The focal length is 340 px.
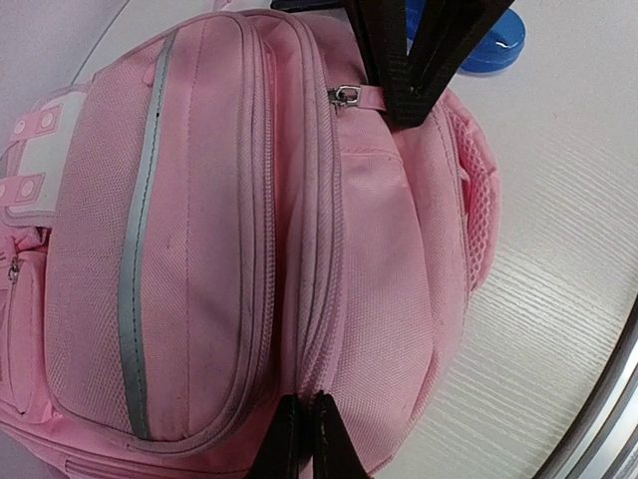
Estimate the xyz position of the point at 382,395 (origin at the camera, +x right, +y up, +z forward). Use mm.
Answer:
(22, -51, 96)

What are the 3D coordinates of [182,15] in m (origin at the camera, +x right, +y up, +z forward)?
(-0.159, 0.271, 0.343)

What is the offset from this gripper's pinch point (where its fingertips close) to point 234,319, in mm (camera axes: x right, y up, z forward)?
(-24, 24, 10)

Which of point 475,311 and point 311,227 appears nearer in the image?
point 311,227

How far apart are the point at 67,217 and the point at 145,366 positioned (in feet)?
0.332

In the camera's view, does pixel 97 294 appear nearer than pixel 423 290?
No

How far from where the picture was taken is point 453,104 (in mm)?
158

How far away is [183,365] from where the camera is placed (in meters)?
0.107

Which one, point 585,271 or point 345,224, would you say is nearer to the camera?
point 345,224

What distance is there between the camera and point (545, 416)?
16.4 cm

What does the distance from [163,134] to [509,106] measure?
0.226 m

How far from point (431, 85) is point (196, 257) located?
0.112 metres

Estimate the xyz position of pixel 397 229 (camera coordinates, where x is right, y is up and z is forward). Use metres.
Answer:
(0.029, 0.001, 0.112)

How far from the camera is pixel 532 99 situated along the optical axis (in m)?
0.200

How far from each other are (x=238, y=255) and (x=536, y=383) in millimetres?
202

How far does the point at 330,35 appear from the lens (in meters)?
0.152

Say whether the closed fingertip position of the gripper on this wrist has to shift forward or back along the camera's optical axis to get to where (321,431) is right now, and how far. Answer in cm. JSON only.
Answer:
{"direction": "back", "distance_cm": 2.2}

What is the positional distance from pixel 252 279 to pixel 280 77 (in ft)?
0.280

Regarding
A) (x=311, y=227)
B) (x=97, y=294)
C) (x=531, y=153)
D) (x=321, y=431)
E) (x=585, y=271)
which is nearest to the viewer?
(x=321, y=431)

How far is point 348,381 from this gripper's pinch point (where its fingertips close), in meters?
0.014

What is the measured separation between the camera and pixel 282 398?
87 mm

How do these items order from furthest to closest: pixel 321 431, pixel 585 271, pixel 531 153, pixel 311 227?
1. pixel 531 153
2. pixel 585 271
3. pixel 311 227
4. pixel 321 431

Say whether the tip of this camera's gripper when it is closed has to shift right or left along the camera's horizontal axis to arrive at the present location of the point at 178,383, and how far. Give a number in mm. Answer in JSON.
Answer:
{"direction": "left", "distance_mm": 47}

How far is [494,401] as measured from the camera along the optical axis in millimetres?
179

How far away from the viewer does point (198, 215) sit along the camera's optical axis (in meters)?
0.120

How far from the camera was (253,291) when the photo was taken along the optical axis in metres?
0.103

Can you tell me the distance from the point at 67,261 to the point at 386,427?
0.164 m
